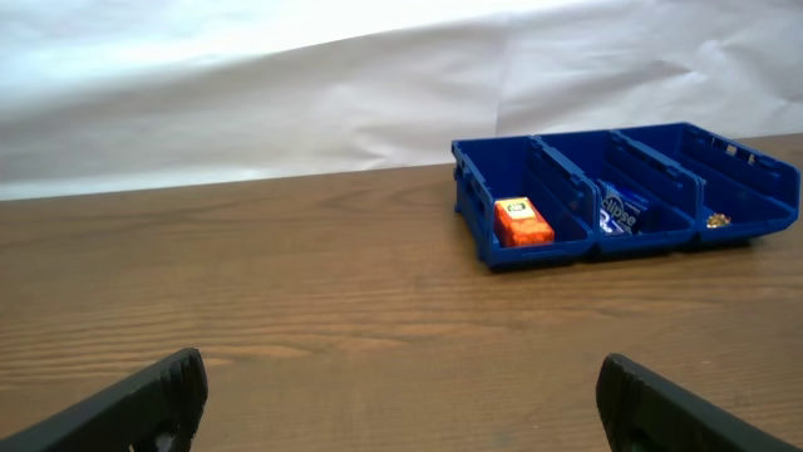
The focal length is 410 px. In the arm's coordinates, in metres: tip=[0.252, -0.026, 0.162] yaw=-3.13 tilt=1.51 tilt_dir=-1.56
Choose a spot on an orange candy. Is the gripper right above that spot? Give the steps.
Orange candy: pixel (522, 230)
Where the gripper would land: below the picture
Offset right in the picture: about 0.101 m
Offset up in the picture: about 0.268 m
Picture right, in the arm's axes = (cos(yaw), sin(yaw)) = (cos(-3.13), sin(-3.13)) = (-1.000, -0.012)
Picture up, in the arm's axes = (-sin(yaw), cos(yaw)) = (0.012, -1.000)
Move = offset right * picture right + offset up * picture up = 0.101 * (-1.000, -0.012) + 0.268 * (0.012, -1.000) = (-0.098, -0.269) m
New position = tip + move = (0.252, -0.026) + (-0.098, -0.269) = (0.154, -0.295) m
Distance to move = sqrt((-0.098)^2 + (-0.269)^2) = 0.286 m
Lined up (within 0.02 m)? 0.286 >= 0.02, so no
